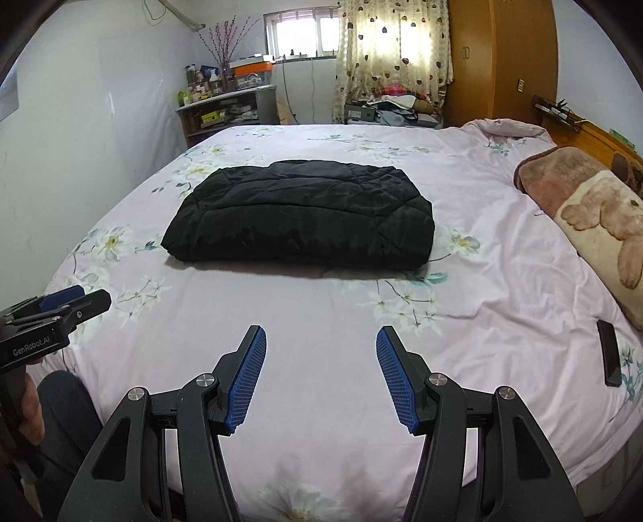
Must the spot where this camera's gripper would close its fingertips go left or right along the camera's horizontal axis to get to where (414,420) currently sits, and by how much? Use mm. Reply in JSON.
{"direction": "right", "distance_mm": 27}

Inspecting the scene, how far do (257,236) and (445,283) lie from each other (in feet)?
1.050

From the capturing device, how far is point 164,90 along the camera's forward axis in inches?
48.37

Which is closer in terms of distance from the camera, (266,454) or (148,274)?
(266,454)

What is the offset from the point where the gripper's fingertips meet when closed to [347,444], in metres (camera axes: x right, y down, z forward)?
(0.030, 0.156, 0.093)

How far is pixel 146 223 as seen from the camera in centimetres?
52.0

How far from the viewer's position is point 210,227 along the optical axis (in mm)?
397

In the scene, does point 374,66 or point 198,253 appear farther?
point 374,66

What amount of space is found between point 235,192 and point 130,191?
1363 millimetres

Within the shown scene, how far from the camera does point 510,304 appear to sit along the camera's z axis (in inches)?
12.58

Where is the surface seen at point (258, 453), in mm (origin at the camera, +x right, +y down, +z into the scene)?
(-68, 205, 214)

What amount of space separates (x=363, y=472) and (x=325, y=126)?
1364 millimetres

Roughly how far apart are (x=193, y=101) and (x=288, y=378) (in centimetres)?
211.8

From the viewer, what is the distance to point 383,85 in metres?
1.550

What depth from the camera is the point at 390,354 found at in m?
0.094

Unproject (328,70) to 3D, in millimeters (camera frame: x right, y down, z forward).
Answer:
(74, -1629, 1541)

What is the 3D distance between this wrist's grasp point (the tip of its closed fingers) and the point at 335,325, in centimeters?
21.3

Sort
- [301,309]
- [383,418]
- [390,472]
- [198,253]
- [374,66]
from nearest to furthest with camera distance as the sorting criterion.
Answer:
[390,472] < [383,418] < [301,309] < [198,253] < [374,66]

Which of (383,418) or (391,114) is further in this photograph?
(391,114)

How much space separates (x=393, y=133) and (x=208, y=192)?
94.7 centimetres

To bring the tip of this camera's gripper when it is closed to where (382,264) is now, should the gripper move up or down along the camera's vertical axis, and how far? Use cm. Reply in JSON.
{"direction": "up", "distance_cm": 4.5}

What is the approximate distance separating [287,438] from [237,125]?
6.483 feet

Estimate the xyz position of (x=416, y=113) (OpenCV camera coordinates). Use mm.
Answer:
(708, -1143, 1449)

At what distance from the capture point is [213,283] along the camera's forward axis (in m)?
0.397

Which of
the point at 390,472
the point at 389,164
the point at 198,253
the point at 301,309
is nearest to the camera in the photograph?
the point at 390,472

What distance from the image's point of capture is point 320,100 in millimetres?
1763

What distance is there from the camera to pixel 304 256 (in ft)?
1.282
